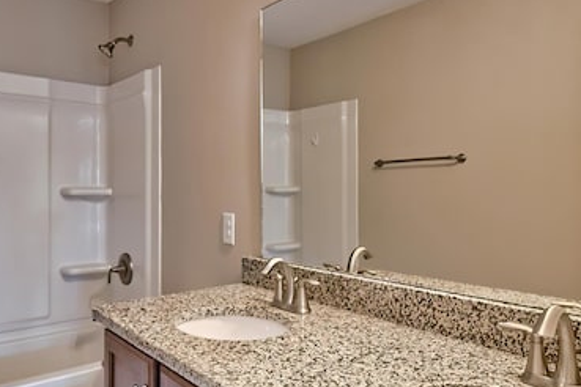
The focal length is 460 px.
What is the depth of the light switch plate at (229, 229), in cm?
185.5
